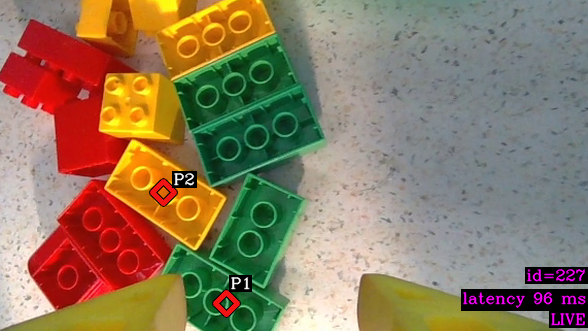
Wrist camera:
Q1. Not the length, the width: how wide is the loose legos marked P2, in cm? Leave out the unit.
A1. 3.3

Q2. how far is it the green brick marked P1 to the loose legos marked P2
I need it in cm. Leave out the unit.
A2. 6.6

